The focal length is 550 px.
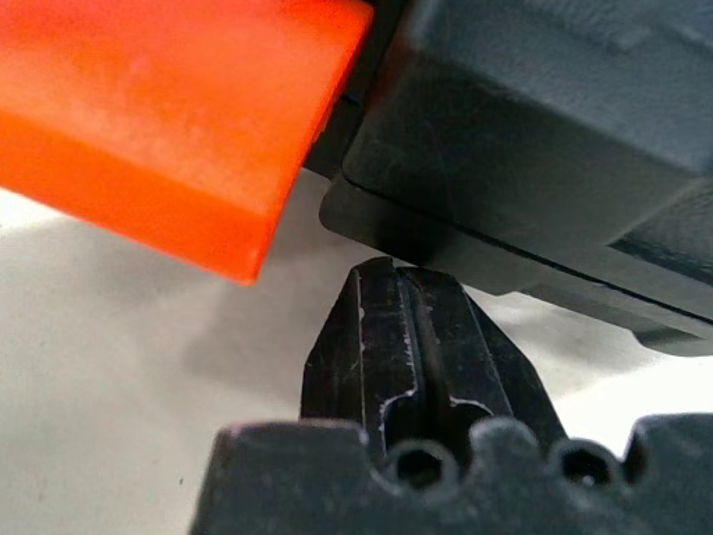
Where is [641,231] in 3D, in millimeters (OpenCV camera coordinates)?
(35, -4, 68)

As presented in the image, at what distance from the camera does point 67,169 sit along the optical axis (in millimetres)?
50

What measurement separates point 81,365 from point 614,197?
92mm

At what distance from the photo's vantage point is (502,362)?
0.069 meters

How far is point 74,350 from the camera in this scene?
0.102 metres

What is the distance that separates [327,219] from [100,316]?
4.7 cm

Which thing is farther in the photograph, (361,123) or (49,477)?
(49,477)

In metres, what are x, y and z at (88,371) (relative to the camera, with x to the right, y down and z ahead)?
(-0.049, 0.019, 0.101)

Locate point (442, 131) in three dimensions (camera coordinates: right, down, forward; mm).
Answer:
(9, -15, 61)

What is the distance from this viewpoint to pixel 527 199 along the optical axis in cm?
6.6

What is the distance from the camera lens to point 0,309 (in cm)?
10.1

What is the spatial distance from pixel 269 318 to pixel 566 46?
7.4cm

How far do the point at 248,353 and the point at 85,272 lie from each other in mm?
35

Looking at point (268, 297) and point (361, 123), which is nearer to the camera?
point (361, 123)

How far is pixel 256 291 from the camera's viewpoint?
0.111 meters

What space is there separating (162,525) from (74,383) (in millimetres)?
30

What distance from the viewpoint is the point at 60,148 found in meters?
0.048

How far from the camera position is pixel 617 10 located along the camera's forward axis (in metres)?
0.054

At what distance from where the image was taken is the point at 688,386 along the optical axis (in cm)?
11.8

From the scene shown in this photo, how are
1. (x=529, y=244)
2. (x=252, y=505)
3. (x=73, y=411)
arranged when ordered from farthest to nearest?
(x=73, y=411) → (x=529, y=244) → (x=252, y=505)

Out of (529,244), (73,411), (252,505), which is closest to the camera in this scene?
(252,505)

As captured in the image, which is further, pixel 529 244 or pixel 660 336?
pixel 660 336

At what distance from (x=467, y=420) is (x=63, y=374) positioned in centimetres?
7.6
